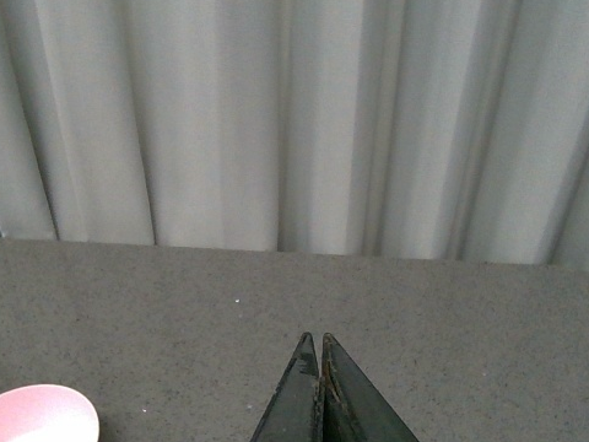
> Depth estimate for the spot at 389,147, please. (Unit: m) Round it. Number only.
0.65
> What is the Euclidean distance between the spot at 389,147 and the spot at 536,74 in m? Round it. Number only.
0.19
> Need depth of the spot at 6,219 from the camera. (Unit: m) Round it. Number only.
0.67
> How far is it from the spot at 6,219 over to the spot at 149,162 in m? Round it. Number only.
0.23
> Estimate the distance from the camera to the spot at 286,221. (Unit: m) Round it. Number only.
0.69
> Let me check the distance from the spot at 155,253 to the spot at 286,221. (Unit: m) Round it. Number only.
0.19
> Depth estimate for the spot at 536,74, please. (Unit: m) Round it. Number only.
0.59
